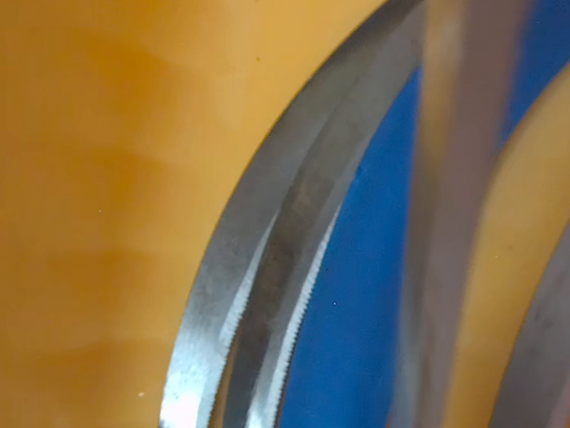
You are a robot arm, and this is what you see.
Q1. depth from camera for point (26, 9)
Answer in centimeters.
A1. 11.7 cm

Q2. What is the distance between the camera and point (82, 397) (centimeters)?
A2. 14.2 cm

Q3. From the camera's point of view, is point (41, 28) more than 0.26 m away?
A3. No

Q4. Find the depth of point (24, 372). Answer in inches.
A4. 5.1 in

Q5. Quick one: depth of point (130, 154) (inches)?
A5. 5.5 in

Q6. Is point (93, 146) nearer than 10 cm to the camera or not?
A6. No

